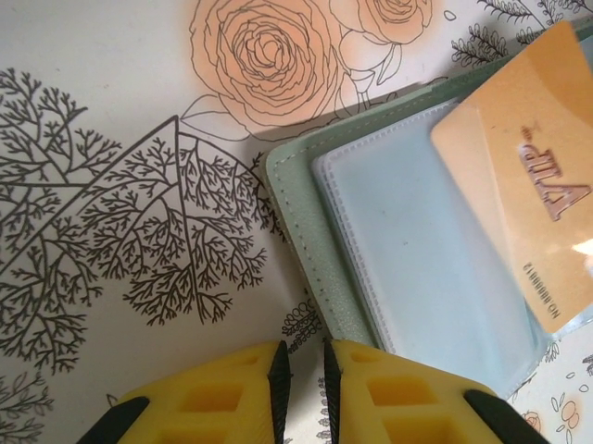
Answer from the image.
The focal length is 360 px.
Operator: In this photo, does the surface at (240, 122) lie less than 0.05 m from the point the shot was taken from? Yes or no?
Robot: no
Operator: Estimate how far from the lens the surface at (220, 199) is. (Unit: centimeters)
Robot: approximately 8.5 cm
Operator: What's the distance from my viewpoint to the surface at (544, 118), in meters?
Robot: approximately 0.106 m
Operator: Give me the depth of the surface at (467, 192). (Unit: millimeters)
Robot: approximately 103 mm
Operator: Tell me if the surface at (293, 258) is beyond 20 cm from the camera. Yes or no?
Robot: no
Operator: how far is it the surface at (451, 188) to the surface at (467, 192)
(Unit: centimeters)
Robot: approximately 0.6 cm
